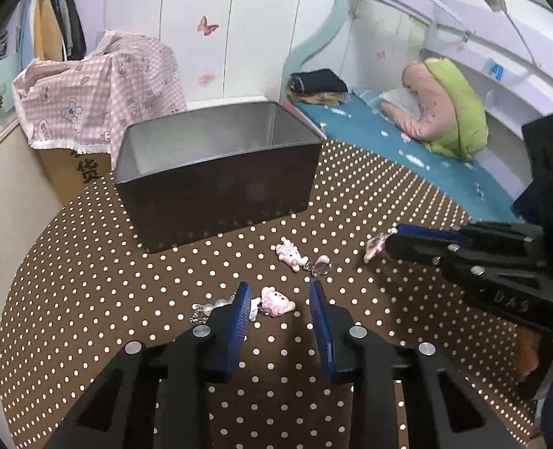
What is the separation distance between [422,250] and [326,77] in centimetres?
140.9

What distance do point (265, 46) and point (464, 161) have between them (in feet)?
4.71

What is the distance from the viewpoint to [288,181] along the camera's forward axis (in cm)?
17.0

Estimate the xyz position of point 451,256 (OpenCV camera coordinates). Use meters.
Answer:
(0.097, 0.017, 0.102)

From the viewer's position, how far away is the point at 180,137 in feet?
0.64

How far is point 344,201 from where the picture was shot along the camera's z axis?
8.58 inches

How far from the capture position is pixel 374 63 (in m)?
1.31

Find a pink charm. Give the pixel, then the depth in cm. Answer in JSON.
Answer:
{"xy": [274, 303], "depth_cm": 13.7}

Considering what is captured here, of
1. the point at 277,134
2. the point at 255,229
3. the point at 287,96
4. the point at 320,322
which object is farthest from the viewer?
the point at 287,96

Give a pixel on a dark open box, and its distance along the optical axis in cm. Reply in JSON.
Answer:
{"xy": [214, 174], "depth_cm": 13.6}

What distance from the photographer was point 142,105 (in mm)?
665

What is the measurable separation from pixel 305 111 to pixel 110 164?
3.228 feet

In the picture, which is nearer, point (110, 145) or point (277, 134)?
point (277, 134)

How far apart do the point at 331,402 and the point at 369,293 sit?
81 mm

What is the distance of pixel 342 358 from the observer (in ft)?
0.21

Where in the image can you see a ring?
[293, 256]

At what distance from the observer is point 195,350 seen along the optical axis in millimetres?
63

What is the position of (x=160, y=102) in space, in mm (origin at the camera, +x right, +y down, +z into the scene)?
(-518, -544, 838)

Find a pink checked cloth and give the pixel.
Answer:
[94, 91]

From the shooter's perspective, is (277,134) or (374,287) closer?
(374,287)

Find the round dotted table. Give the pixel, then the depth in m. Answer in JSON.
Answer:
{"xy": [94, 264], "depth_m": 0.144}

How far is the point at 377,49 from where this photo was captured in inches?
48.25
